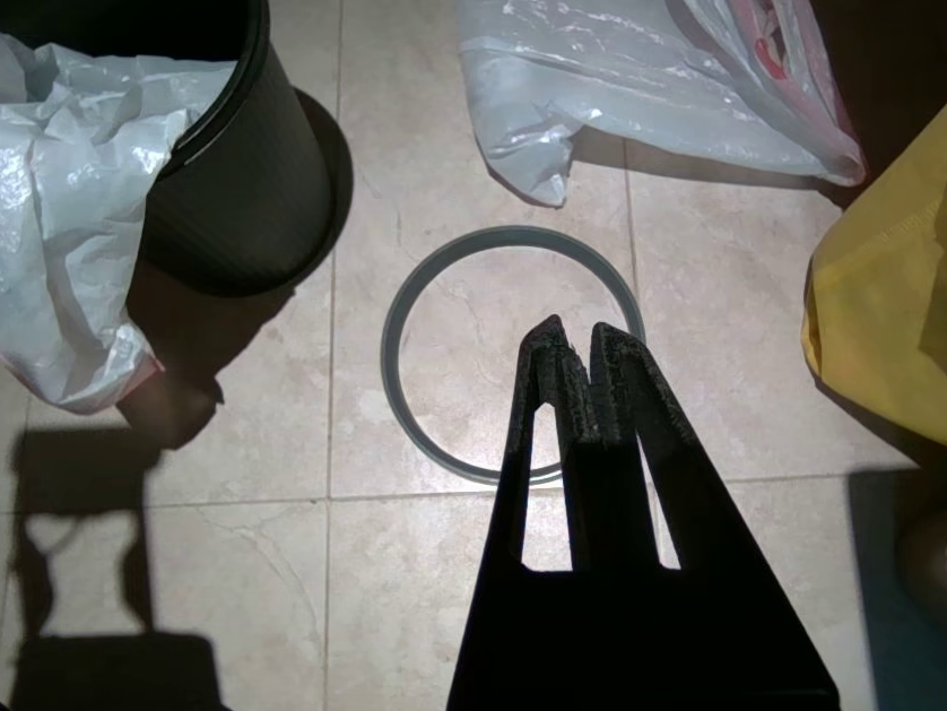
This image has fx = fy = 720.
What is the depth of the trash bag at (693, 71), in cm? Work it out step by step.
Actual size ≈ 34.2 cm
Edges: (467, 87), (827, 62)
Size in the image = √((827 - 467)² + (87 - 62)²) = 361 px
Distance from the camera = focal length × actual size / size in the image = 720 × 34.2 / 361 = 68.2 cm
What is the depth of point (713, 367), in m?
0.681
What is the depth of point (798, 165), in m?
0.677
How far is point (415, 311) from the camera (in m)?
0.702
